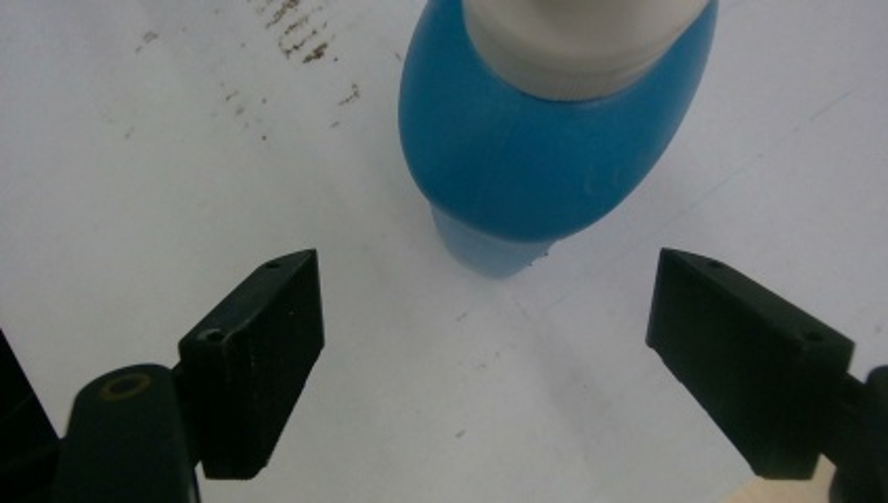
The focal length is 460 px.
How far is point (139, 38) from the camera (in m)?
0.27
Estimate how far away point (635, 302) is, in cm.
23.1
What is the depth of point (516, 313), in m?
0.23
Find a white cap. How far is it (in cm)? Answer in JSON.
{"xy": [568, 49], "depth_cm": 5.5}
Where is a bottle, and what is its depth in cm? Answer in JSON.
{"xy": [549, 82], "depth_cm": 6.2}
